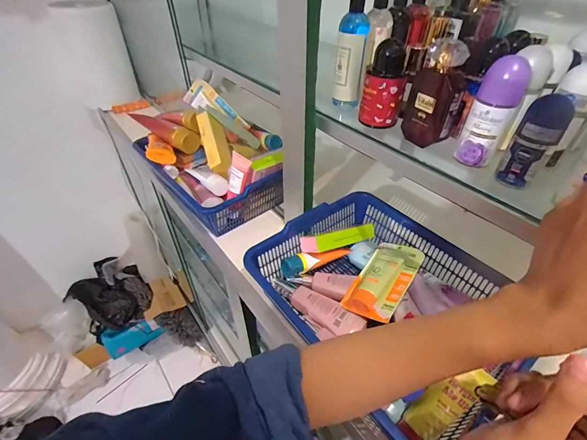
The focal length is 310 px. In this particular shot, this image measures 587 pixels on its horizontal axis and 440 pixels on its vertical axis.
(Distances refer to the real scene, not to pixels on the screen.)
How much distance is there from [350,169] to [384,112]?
36.2 centimetres

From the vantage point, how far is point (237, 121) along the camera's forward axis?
711 millimetres

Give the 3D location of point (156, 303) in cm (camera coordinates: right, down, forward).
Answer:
(-62.3, 37.8, 142.3)

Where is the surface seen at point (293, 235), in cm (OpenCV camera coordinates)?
(0.0, 2.6, 51.0)

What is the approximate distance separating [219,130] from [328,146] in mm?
309

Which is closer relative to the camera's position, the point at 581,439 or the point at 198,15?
the point at 581,439

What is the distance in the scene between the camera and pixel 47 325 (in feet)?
4.201

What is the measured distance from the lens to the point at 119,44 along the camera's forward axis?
112.2 cm

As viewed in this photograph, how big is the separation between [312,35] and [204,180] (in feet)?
1.025

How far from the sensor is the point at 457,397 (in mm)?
335

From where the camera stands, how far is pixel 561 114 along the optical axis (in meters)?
0.277

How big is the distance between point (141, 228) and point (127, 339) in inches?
19.62

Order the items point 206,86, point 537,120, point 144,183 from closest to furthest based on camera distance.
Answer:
point 537,120, point 206,86, point 144,183

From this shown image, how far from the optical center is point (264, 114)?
97.0 centimetres

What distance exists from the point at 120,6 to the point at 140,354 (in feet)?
4.420

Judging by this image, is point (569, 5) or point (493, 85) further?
point (569, 5)

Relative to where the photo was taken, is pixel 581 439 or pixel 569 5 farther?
pixel 569 5

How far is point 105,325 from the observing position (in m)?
1.366

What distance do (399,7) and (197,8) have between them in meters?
1.013

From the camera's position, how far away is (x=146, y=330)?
1405mm

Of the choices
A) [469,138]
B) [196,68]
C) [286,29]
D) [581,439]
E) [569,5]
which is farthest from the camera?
[196,68]

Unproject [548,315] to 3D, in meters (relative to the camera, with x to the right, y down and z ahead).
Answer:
(0.161, 0.060, 0.198)

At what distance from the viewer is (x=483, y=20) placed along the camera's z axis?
1.440ft
